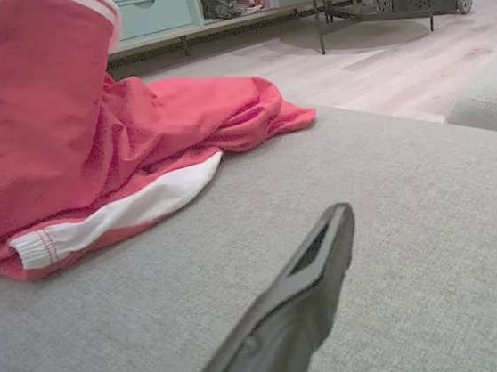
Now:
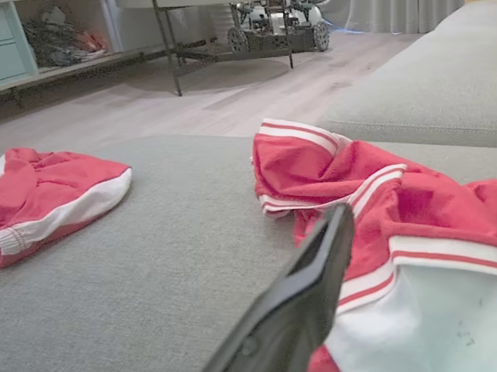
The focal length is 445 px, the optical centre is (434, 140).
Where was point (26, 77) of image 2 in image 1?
[193, 28]
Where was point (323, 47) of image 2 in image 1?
[465, 10]
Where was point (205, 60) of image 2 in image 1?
[350, 19]
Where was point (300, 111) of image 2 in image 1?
[436, 78]
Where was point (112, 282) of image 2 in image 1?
[137, 343]
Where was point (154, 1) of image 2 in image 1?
out of view
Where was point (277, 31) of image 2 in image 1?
out of view
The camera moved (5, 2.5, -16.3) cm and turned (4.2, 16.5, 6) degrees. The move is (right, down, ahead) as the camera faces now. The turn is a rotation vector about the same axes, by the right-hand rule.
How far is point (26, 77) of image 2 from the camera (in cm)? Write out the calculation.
Same point in image 1: (193, 28)
Lens distortion: too large to triangulate
Depth by eye: about 185.6 cm
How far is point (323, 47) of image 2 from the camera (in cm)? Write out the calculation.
Same point in image 1: (465, 10)
Lens distortion: small
Corrected for the turn = (465, 10) rotated by (-4.2, -16.5, -6) degrees = (324, 46)
Disparity in x = 324 - 323 = 1 px, too small to triangulate
Depth by eye: about 300.2 cm
